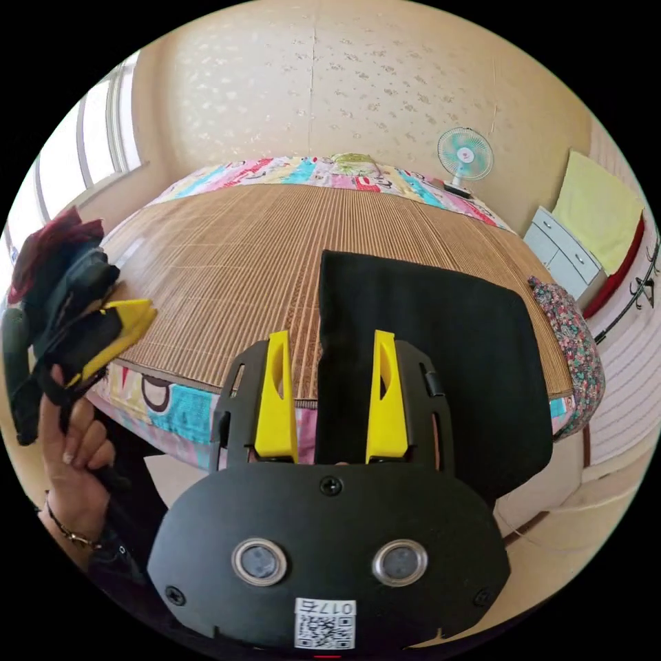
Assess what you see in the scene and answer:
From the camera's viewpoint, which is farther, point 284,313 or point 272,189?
point 272,189

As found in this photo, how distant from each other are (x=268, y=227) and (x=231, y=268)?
21.2 cm

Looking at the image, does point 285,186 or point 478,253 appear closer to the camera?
point 478,253

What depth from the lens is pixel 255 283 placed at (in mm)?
374

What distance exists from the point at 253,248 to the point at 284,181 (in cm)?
73.7

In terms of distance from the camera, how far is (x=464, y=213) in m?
0.792

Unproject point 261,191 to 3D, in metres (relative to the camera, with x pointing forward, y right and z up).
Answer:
(0.735, -0.320, 0.700)

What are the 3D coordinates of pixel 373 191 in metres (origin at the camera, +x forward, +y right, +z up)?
(0.788, 0.230, 0.728)

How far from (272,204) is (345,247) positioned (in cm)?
42.6

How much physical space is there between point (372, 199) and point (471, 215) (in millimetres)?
644

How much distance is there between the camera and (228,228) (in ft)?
1.705

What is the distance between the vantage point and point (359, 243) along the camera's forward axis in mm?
479

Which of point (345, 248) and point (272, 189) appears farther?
point (272, 189)

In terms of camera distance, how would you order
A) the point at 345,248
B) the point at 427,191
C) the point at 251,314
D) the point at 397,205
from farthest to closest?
the point at 427,191
the point at 397,205
the point at 345,248
the point at 251,314

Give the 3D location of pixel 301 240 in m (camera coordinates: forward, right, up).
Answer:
(0.473, -0.069, 0.257)

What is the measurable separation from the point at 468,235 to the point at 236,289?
89.4 cm

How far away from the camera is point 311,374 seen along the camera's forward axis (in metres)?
0.270

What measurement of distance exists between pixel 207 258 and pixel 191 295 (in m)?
0.138

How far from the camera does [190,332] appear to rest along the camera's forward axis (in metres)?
0.296

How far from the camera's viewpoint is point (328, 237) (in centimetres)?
48.6

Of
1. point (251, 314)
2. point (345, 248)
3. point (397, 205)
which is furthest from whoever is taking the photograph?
point (397, 205)

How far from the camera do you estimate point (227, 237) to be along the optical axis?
484 mm

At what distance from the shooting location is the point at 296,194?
2.302ft
